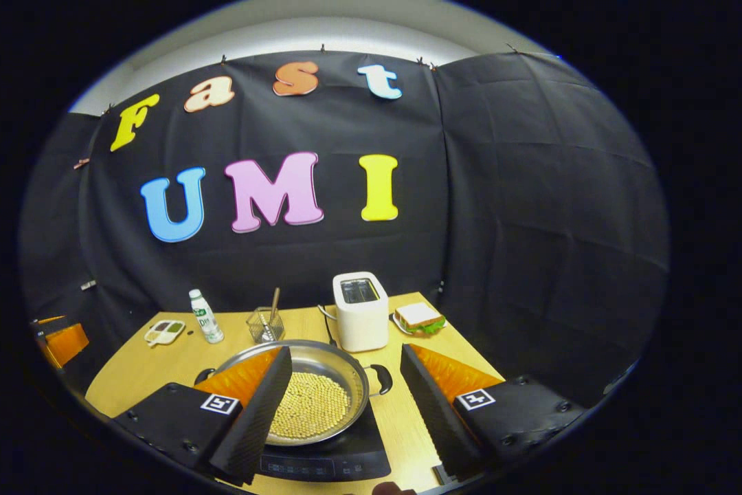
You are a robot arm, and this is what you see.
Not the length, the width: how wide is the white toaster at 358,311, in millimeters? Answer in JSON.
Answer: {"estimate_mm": 124}
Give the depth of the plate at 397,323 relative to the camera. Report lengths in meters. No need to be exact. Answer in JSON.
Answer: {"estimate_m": 0.61}
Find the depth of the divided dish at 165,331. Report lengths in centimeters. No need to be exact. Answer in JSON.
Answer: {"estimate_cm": 58}
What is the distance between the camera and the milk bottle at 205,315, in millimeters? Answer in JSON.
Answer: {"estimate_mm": 554}
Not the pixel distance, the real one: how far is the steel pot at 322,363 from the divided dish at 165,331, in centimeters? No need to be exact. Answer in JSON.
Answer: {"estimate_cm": 66}
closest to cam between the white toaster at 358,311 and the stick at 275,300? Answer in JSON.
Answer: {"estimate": "white toaster"}
